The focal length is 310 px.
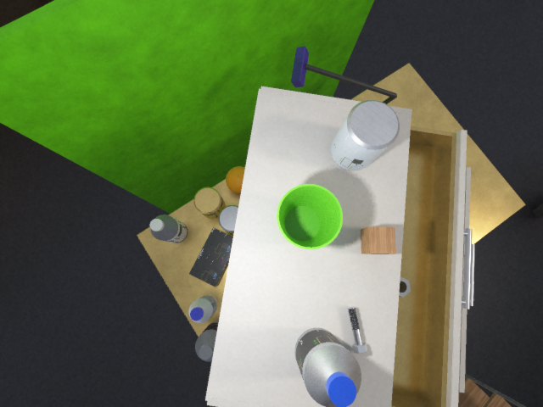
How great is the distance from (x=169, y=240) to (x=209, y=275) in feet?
0.464

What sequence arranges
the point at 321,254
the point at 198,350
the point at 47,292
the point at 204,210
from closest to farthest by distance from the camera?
the point at 321,254, the point at 198,350, the point at 204,210, the point at 47,292

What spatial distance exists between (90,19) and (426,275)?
29.62 inches

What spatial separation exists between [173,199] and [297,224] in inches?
47.07

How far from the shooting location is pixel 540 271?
1.757 m

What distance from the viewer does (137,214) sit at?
5.714 feet

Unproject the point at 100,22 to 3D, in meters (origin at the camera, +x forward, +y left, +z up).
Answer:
(0.553, 0.303, 0.321)

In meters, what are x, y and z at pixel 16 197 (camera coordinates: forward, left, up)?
(1.737, 1.419, 0.031)

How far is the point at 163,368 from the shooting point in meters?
1.601

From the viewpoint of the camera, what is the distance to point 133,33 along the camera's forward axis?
2.006 feet

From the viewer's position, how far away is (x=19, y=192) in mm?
1743

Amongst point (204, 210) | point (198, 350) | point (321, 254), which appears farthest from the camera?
point (204, 210)

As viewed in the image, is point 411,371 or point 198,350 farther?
point 198,350

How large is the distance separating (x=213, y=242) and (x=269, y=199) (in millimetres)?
387

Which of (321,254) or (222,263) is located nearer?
(321,254)

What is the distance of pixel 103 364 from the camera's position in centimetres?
159.5

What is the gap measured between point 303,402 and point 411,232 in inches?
13.82

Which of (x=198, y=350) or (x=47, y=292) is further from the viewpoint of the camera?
(x=47, y=292)

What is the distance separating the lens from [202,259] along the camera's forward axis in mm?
844

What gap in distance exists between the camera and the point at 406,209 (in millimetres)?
605

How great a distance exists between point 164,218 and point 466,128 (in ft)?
6.248

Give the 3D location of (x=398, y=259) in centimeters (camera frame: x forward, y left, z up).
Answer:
(50.6, -20.6, -9.0)

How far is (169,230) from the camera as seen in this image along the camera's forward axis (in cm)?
78.0
